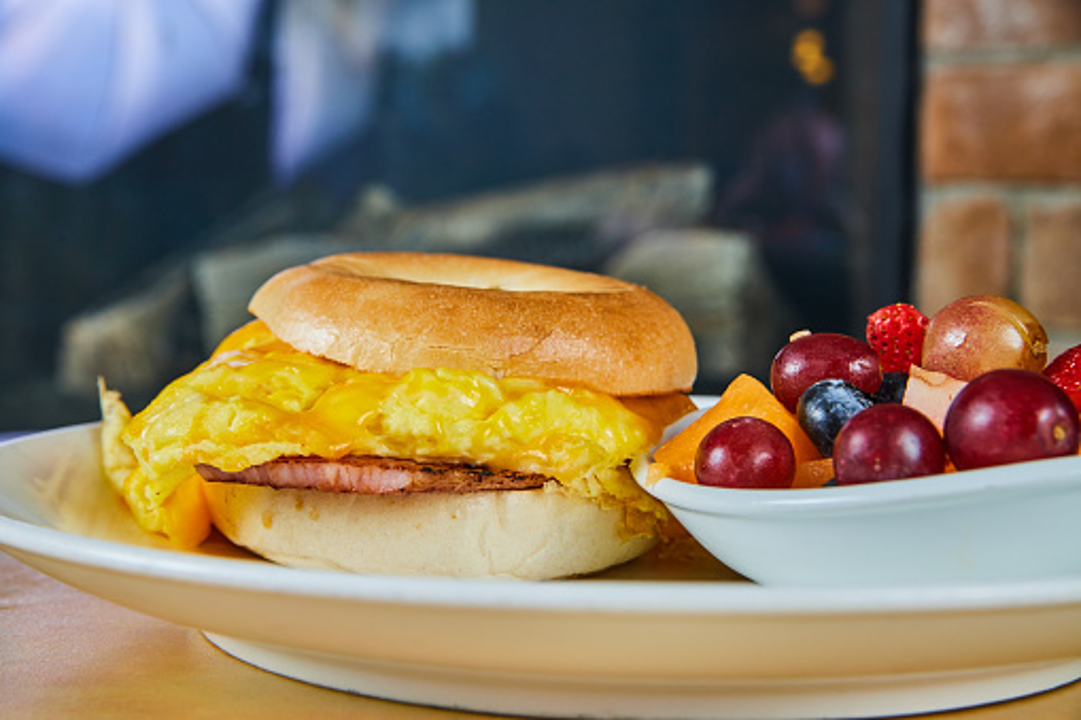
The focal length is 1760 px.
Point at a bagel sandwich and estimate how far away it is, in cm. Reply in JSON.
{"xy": [419, 419], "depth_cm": 40.1}
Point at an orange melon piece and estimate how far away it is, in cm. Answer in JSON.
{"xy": [727, 410], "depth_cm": 41.4}
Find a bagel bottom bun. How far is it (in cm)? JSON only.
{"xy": [425, 529], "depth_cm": 40.3}
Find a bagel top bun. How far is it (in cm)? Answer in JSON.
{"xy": [483, 321], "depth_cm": 42.0}
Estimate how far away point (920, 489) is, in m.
0.334
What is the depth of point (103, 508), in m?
0.455
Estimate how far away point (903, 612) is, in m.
0.314
